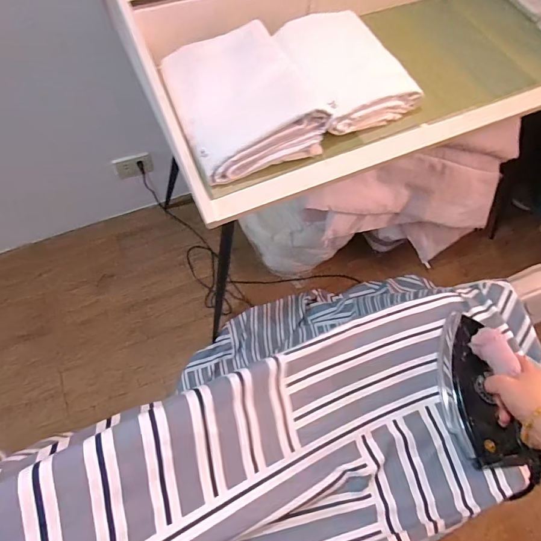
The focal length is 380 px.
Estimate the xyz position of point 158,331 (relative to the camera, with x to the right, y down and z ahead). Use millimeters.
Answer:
(-382, 207, 1305)

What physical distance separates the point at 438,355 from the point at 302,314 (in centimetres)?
72.6

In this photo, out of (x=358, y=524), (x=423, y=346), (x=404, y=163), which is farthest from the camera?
(x=404, y=163)

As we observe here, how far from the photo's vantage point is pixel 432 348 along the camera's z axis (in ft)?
2.049

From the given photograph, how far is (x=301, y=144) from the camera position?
25.83 inches

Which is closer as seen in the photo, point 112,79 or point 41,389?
point 41,389

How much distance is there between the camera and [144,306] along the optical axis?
1340 mm

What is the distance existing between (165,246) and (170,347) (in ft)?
1.235

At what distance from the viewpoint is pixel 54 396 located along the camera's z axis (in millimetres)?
1173

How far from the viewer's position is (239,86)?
0.694 m

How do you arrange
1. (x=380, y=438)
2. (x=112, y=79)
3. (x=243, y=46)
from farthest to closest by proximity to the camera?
(x=112, y=79) → (x=243, y=46) → (x=380, y=438)

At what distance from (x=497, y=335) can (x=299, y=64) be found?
1.821ft

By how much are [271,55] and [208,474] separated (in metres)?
0.689

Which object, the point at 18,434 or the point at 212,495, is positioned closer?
the point at 212,495

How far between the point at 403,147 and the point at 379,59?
0.164 m

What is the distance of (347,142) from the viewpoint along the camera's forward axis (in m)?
0.713

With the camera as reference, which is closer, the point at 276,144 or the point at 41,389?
the point at 276,144

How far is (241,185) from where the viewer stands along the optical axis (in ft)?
2.194

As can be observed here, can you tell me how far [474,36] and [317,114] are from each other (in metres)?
0.547

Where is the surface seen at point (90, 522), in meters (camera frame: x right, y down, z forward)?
(-0.174, 0.243, 0.370)

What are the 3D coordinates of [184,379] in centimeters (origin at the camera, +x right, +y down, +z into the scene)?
(-27.5, 34.5, 121.3)

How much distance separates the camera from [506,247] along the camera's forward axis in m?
1.486

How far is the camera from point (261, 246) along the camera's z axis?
1362 mm
